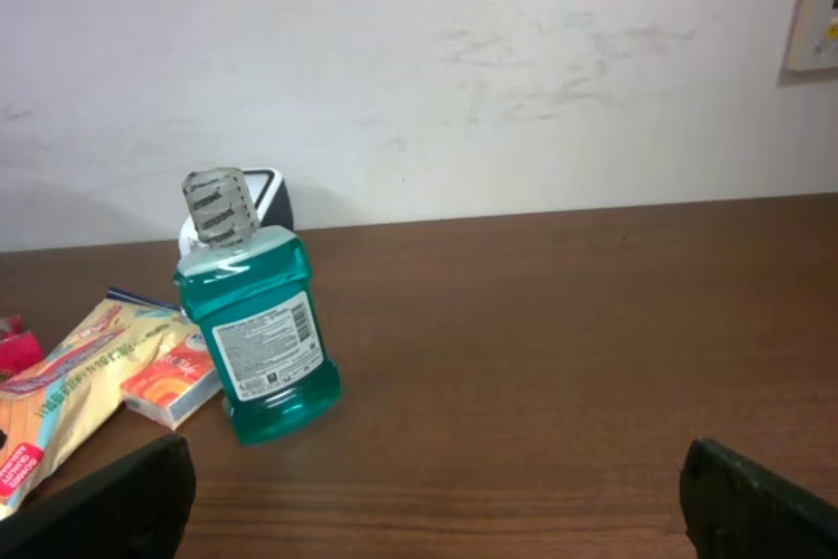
You're trying to reach the bottle. Move left or right? left
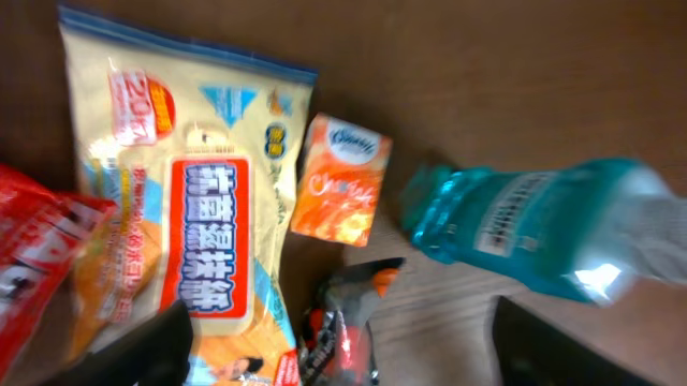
You're trying to reach the red candy bag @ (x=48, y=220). Move left or right? left
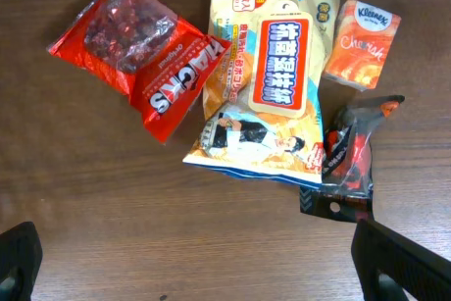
You're trying to reach the dark packet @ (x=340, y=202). Move left or right? right
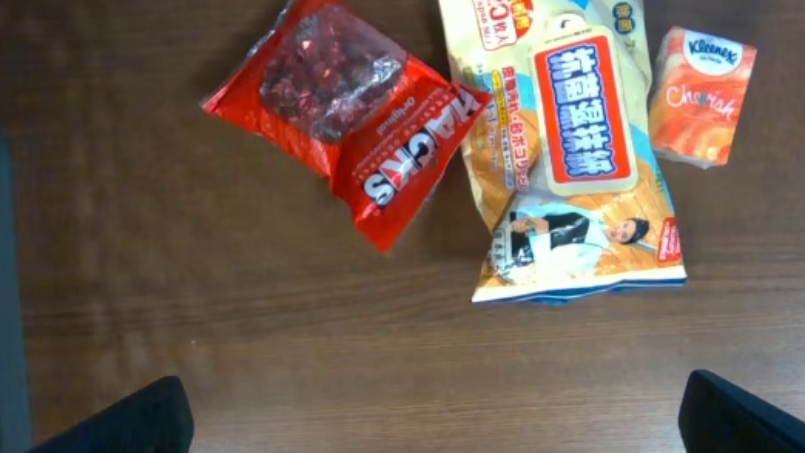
You're trying to reach the snack bag @ (x=542, y=6). Move left or right? right
